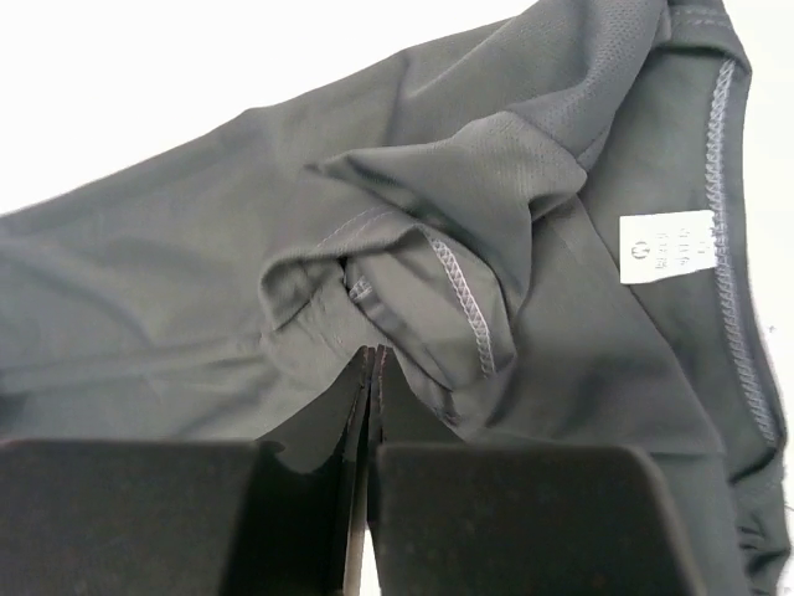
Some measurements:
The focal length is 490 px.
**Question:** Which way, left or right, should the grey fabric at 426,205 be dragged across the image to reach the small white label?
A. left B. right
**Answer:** B. right

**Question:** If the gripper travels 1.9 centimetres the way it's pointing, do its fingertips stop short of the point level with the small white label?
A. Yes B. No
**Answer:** A. Yes

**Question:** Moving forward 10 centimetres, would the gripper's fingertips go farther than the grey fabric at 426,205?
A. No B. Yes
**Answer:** B. Yes

